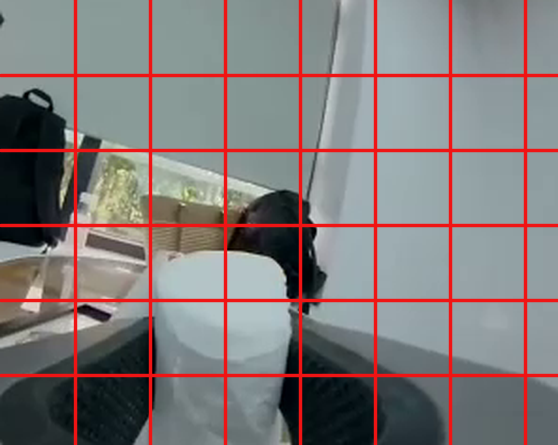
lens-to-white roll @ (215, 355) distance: 8.6 centimeters.
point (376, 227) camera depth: 114.4 centimeters.
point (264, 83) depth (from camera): 113.9 centimeters.
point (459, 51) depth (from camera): 145.9 centimeters.
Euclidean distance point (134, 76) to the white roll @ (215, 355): 113.2 centimeters.
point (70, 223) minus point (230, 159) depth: -34.1 centimeters.
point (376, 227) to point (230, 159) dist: 63.2 centimeters.
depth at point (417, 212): 125.3 centimeters.
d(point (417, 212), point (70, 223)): 135.8 centimeters.
